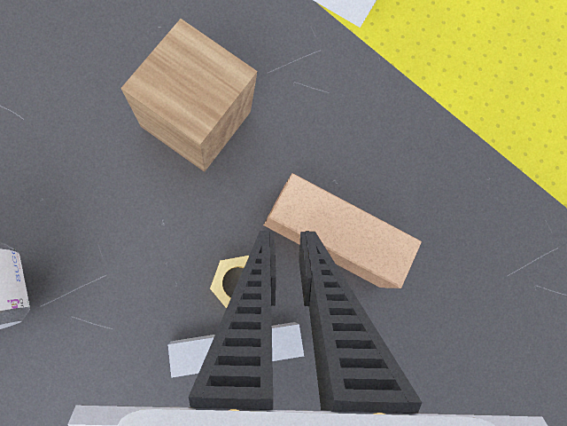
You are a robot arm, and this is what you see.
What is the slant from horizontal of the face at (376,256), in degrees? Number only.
0

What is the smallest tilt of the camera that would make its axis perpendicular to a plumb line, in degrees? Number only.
77

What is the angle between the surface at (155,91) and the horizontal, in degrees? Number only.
0

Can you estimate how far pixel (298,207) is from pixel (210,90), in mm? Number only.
70

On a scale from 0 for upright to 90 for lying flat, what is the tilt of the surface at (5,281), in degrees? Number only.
7

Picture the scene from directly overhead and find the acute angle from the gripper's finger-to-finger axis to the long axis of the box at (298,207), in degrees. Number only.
27

